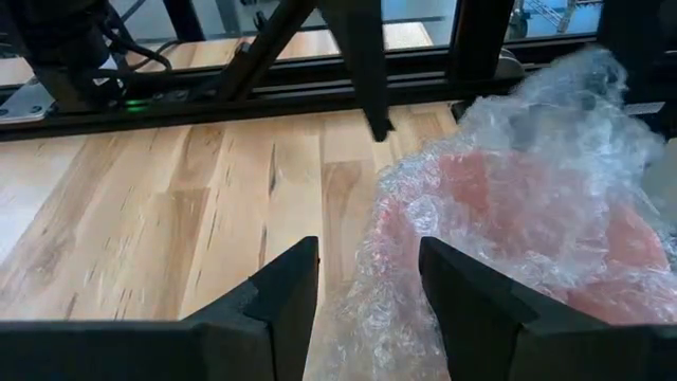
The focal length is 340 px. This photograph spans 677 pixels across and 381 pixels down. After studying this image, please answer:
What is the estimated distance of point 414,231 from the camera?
0.125 meters

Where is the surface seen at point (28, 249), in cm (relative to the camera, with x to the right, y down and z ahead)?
(-22.2, 4.0, 24.0)

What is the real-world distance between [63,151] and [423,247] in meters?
0.358

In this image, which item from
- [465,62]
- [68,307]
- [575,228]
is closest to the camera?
[575,228]

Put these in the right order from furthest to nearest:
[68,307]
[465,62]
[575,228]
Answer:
[465,62] > [68,307] > [575,228]

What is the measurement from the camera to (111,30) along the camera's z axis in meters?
0.319

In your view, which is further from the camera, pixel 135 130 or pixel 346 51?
pixel 135 130

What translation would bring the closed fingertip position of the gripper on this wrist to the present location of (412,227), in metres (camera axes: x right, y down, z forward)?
(0.016, -0.007, 0.016)

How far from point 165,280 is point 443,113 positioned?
0.859 feet

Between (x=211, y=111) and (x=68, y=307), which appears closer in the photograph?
(x=68, y=307)

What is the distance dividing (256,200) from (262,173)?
29 mm

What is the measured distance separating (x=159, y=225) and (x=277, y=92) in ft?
0.536

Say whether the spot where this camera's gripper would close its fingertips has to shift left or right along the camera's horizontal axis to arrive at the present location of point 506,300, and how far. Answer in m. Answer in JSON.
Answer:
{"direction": "right", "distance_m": 0.022}

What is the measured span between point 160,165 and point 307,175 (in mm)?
131

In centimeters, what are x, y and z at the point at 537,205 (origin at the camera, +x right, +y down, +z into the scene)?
(6.9, 0.4, 11.9)

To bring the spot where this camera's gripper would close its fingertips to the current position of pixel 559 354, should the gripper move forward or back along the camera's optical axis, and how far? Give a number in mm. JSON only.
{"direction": "back", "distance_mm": 61}

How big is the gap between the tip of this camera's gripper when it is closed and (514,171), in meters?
0.061

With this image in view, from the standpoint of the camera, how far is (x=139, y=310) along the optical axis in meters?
0.205

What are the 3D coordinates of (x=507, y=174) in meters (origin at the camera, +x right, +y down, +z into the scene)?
(0.061, -0.007, 0.125)

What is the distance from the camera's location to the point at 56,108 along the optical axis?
33.1 centimetres

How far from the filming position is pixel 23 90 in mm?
353

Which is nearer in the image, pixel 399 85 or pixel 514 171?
pixel 514 171

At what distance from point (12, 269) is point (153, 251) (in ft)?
0.311

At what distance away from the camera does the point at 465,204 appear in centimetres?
12.8

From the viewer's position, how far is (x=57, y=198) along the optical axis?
0.273m

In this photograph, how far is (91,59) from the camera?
305mm

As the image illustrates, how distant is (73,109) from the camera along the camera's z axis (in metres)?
0.327
